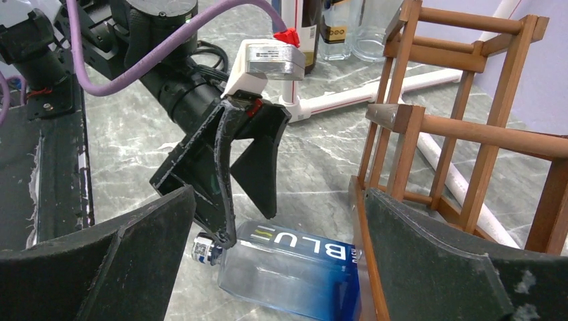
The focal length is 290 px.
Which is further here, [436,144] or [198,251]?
[436,144]

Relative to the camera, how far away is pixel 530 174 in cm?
45.1

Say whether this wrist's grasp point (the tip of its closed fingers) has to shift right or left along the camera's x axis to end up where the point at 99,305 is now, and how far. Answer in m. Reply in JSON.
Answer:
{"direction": "left", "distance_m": 0.044}

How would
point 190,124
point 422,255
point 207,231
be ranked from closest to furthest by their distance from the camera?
point 422,255 → point 207,231 → point 190,124

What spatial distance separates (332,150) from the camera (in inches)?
18.51

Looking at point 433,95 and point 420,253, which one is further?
point 433,95

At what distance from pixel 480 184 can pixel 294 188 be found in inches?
9.11

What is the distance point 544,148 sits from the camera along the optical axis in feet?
0.612

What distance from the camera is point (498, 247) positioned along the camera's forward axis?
75mm

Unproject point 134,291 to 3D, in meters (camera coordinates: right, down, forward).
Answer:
(-0.050, 0.043, 0.093)

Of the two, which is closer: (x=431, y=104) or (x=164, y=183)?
(x=164, y=183)

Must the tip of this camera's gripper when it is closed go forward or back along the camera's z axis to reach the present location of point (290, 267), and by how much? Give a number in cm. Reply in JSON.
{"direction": "forward", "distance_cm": 11.2}

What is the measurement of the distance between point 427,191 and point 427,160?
0.193 feet

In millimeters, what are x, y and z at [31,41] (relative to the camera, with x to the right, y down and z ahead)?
(-414, -190, 462)

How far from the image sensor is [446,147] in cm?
38.7

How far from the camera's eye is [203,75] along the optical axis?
0.286 m

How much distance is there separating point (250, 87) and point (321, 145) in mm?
236

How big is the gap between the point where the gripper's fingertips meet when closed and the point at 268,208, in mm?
190

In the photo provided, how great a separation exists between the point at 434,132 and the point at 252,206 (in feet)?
0.888

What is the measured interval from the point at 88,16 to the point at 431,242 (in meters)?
0.328

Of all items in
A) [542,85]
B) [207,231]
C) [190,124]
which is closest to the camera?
[207,231]

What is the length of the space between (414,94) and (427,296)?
540 millimetres

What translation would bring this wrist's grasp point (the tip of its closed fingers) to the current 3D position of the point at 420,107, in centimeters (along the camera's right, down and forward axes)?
(9.2, -5.3, 4.1)

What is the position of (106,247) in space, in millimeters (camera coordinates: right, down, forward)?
(-50, 24, 79)

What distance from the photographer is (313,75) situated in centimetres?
58.2

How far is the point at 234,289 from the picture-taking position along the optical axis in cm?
27.0

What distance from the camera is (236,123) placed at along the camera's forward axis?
226 mm
